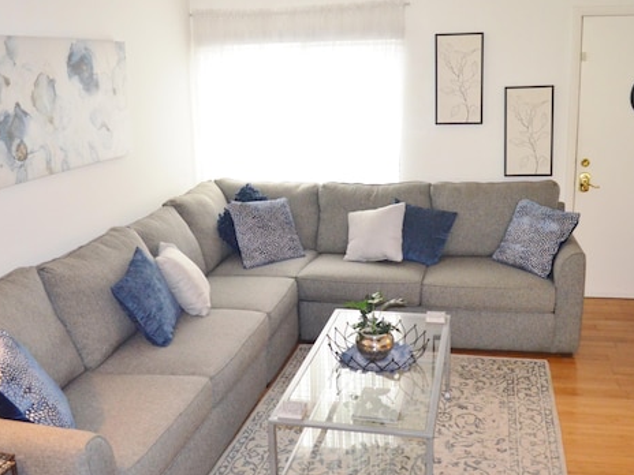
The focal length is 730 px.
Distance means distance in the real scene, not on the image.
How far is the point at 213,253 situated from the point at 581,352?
2.38 m

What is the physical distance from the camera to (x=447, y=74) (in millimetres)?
5236

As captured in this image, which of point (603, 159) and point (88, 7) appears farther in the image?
point (603, 159)

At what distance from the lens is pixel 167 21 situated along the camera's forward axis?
519cm

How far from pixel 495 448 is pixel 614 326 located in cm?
187

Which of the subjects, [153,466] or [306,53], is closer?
[153,466]

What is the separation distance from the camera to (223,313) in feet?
12.8

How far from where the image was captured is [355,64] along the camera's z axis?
210 inches

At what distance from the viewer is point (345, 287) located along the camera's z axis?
4.49 m

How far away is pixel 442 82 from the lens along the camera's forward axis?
207 inches

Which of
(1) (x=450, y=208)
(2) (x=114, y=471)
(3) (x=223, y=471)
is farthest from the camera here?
(1) (x=450, y=208)

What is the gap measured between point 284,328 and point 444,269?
1079mm

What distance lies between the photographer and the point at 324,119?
214 inches

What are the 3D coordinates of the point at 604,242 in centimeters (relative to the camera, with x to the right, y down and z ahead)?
(210, 3, 531)

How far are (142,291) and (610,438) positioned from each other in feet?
7.68

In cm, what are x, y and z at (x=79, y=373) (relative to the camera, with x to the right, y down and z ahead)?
(-105, 60, 324)

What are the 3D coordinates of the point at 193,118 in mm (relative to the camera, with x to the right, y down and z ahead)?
(-971, -940, 5717)

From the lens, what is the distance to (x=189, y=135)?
18.6 ft

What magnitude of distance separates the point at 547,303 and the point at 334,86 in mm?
2243

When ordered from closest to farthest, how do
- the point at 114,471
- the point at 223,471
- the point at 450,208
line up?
the point at 114,471
the point at 223,471
the point at 450,208

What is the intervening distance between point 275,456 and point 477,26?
3.52m

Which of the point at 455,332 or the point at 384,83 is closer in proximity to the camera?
the point at 455,332

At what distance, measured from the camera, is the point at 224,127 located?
564cm
